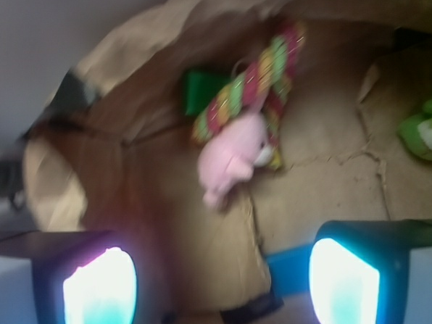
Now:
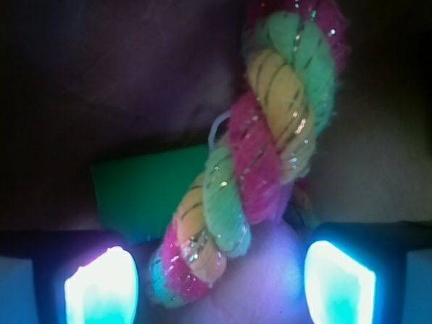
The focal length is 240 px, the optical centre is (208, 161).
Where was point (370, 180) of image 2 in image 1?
[324, 124]
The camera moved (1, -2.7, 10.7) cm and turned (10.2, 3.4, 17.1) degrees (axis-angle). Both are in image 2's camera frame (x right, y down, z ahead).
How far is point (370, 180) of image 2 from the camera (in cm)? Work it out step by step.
Same point in image 1: (324, 124)
Lens distortion: too large to triangulate
Estimated depth ≈ 9.0 cm
